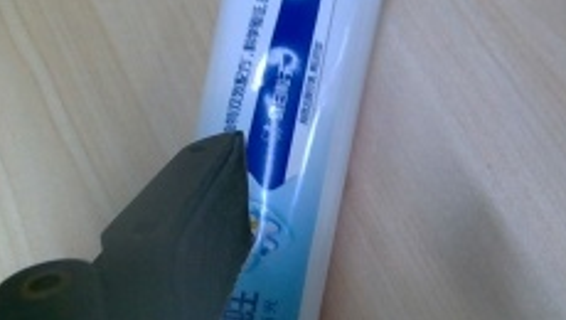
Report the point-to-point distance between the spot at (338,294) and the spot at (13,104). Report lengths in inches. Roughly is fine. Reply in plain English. Estimated: 5 in.
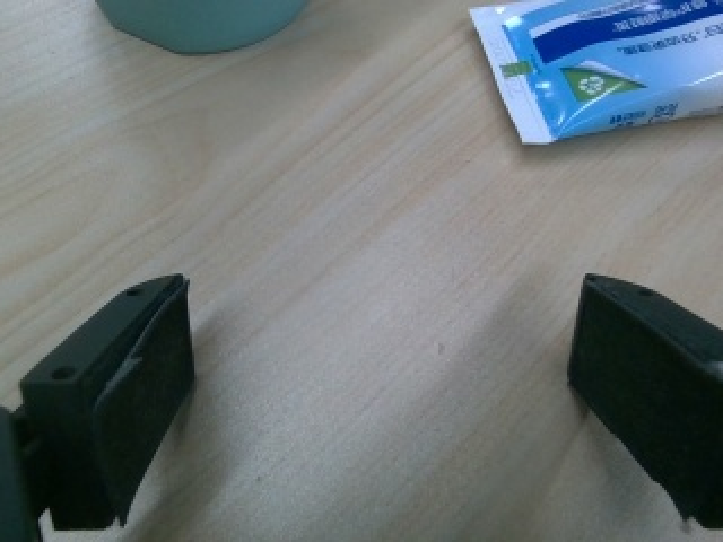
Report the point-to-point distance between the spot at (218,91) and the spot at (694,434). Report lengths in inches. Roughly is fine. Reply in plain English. Estimated: 5 in.
